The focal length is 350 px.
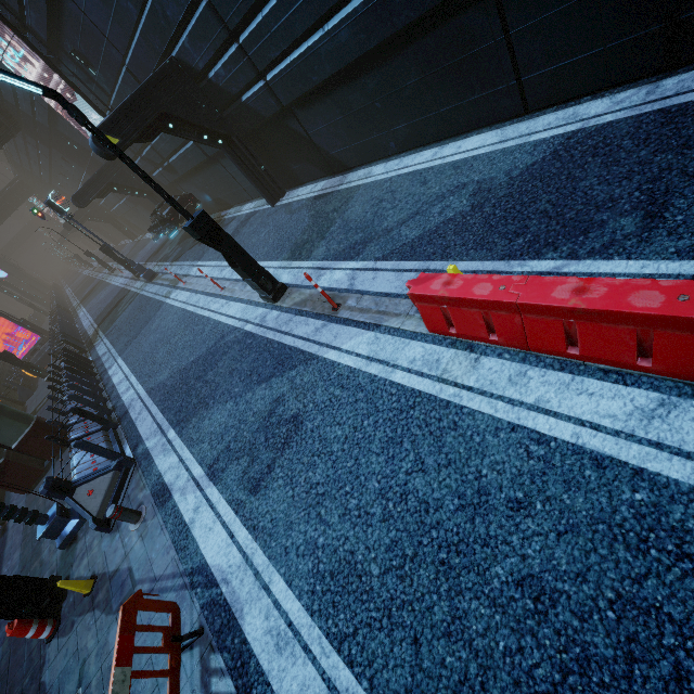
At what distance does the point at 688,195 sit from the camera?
3898 mm

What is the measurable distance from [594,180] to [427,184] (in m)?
3.31

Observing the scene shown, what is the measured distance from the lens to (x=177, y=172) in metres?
17.1

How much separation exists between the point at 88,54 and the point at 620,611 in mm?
20177

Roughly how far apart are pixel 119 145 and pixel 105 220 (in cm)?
3028

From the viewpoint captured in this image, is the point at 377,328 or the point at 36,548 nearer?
the point at 377,328

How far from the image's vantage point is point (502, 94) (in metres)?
6.58

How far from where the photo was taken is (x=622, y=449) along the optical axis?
2.97 m

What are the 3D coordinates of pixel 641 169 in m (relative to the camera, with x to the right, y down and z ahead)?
(3.78, -2.28, 4.45)

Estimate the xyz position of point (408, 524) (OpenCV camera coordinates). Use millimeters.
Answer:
(648, 1874, 3668)

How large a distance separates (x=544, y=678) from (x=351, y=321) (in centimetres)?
492

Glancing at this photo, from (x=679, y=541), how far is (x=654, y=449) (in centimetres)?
68

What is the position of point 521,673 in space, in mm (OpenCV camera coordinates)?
(1294, 2431, 2580)

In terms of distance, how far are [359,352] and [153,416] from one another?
6.33 metres

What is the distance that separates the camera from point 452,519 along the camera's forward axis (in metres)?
3.44

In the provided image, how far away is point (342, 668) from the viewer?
3.28 metres

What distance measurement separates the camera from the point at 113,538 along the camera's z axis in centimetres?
682

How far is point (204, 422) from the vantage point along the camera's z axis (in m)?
7.27

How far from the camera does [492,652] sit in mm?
2736

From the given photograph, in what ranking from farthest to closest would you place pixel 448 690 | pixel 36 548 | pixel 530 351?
pixel 36 548 > pixel 530 351 > pixel 448 690

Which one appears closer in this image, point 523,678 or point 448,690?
point 523,678

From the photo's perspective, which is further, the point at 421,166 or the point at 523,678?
the point at 421,166

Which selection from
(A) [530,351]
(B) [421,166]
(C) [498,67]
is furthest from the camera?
(B) [421,166]
